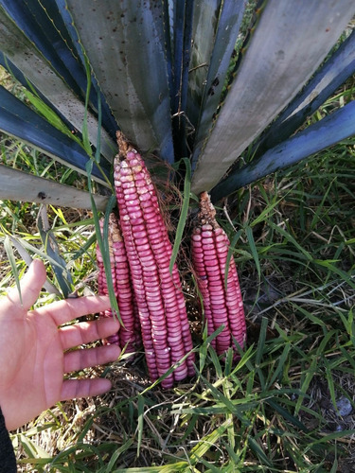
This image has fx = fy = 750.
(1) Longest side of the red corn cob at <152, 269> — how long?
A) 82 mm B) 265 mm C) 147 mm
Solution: B
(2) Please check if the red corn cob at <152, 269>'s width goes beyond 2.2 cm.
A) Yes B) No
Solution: A
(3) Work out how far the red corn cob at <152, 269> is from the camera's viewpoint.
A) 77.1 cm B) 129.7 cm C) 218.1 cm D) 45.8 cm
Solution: A
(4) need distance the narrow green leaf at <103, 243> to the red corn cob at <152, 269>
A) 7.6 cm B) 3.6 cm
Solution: A
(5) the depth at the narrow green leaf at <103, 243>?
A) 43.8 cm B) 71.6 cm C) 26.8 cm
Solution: B
